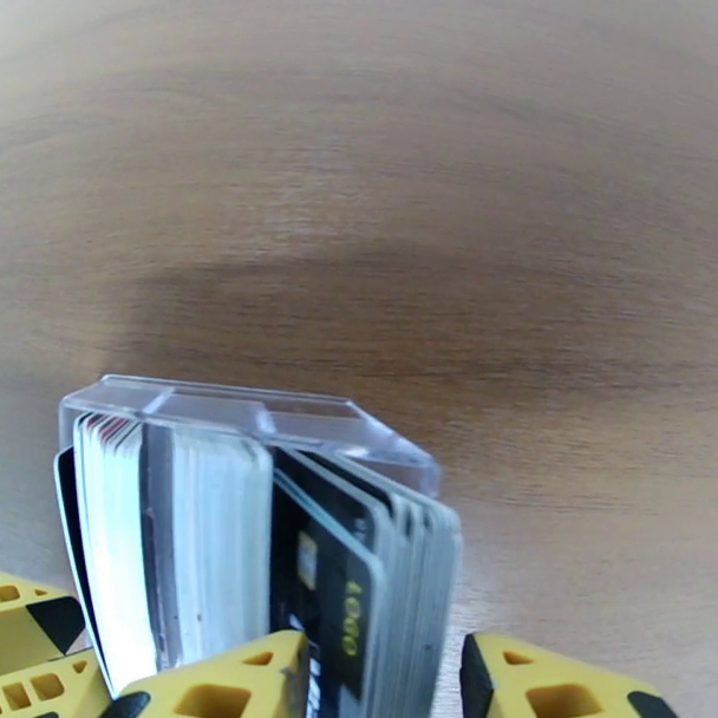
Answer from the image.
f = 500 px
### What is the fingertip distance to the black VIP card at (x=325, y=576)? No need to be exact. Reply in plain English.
The Euclidean distance from the gripper fingertips to the black VIP card at (x=325, y=576) is 2cm.

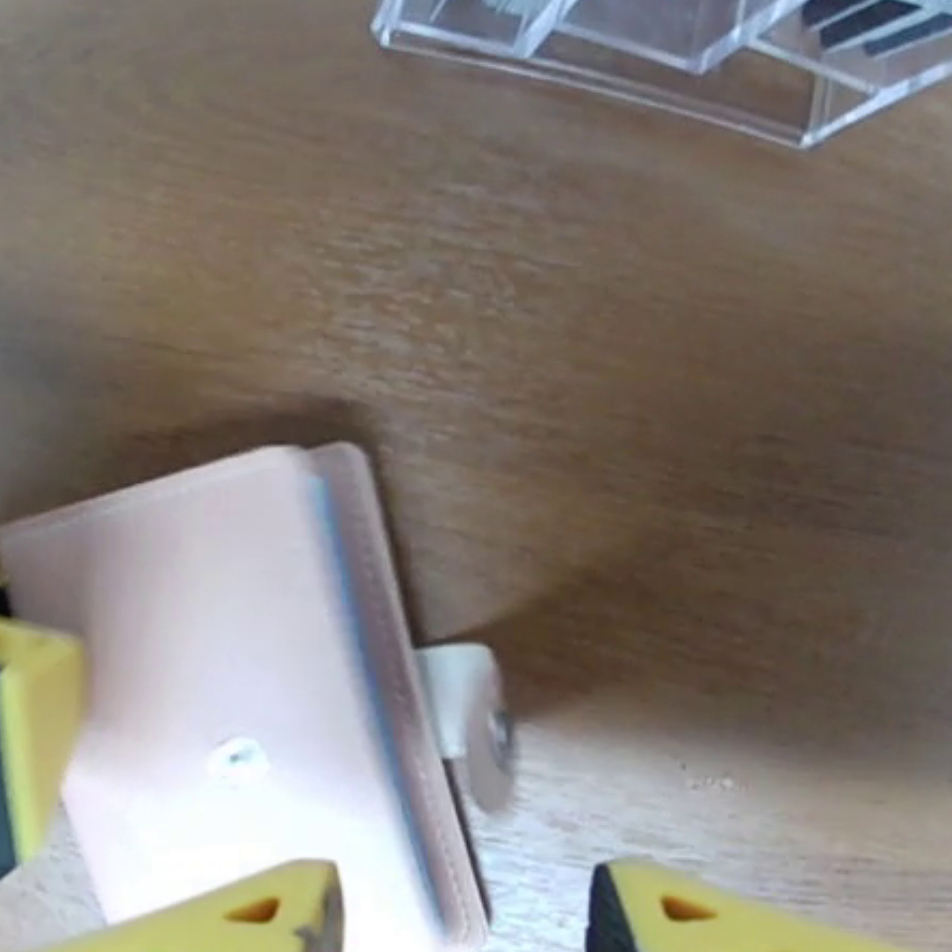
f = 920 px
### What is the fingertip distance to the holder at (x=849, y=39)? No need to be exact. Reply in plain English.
The Euclidean distance from the gripper fingertips to the holder at (x=849, y=39) is 13cm.

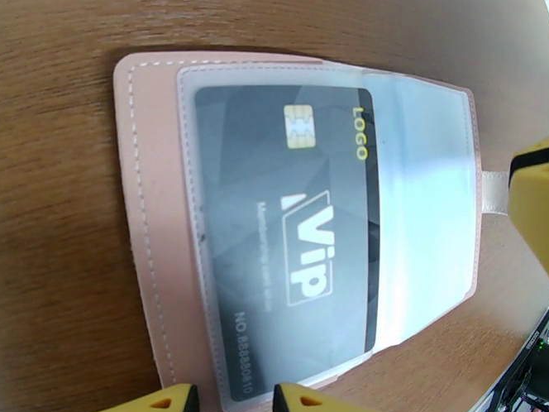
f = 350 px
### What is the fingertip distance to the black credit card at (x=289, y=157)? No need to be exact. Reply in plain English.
The Euclidean distance from the gripper fingertips to the black credit card at (x=289, y=157) is 7cm.

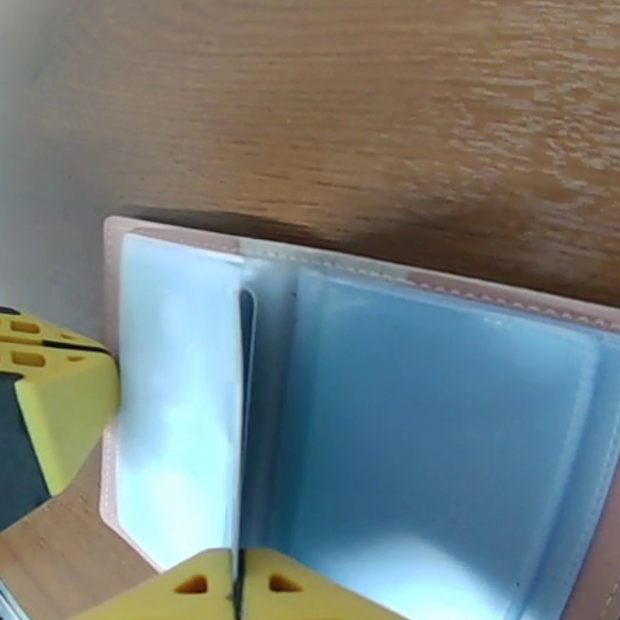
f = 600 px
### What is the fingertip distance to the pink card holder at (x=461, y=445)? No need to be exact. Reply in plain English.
The Euclidean distance from the gripper fingertips to the pink card holder at (x=461, y=445) is 4cm.

